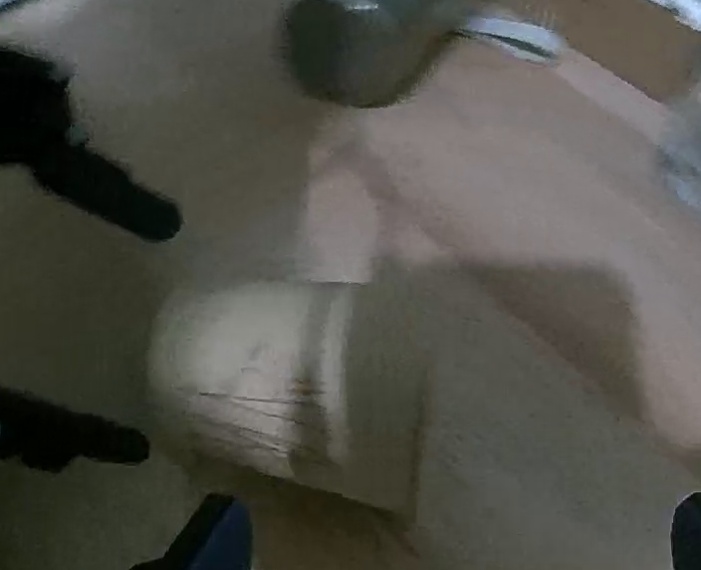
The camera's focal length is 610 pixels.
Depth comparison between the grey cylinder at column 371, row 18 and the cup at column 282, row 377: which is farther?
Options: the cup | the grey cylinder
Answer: the grey cylinder
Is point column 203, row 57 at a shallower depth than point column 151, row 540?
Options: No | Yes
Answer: No
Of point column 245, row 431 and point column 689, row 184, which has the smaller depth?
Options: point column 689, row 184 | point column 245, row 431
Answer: point column 245, row 431
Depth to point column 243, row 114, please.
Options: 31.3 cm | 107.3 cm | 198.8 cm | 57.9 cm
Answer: 31.3 cm
